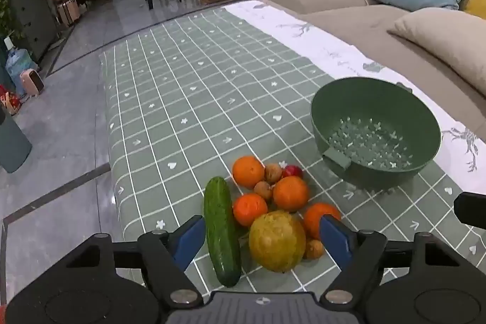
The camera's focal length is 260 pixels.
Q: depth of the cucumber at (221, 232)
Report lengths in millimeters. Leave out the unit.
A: 294
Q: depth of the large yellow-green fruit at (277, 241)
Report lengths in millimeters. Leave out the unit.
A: 260
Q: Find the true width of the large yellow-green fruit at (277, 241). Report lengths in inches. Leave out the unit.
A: 2.4
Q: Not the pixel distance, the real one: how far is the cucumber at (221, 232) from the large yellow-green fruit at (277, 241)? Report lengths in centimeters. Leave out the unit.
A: 7.1
